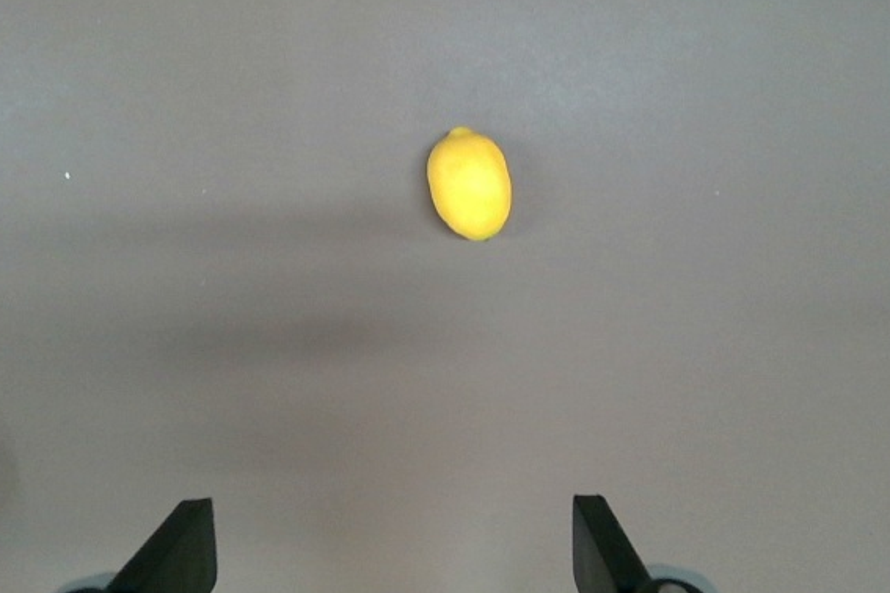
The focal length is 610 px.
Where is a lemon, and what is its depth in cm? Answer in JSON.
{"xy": [466, 167], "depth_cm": 48.4}
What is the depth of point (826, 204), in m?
0.523
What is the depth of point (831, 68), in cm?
49.5
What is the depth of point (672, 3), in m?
0.484
